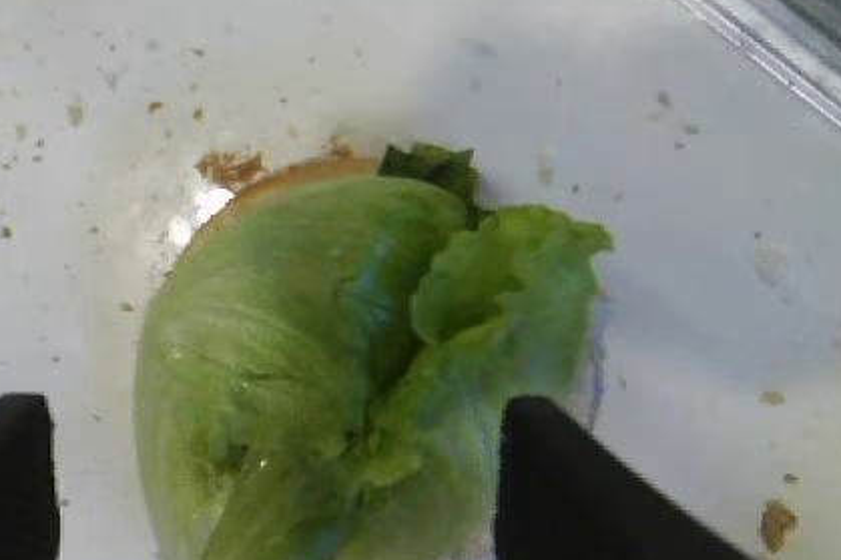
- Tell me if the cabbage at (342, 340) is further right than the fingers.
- Yes
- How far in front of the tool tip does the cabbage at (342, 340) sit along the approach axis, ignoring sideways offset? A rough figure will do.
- Approximately 2 in
